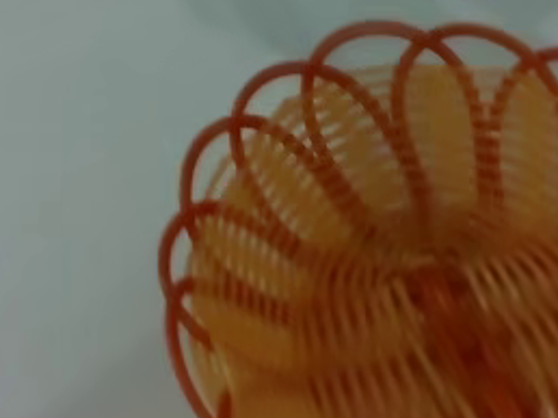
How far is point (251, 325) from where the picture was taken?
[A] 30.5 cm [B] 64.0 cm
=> [A]
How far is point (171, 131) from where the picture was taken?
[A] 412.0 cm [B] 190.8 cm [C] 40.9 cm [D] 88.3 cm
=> [C]
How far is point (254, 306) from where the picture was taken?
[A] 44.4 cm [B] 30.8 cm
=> [B]
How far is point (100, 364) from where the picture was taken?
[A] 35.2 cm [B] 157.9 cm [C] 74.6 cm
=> [A]
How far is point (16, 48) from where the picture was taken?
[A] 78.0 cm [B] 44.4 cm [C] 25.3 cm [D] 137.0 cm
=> [B]
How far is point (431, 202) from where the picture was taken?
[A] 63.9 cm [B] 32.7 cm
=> [B]
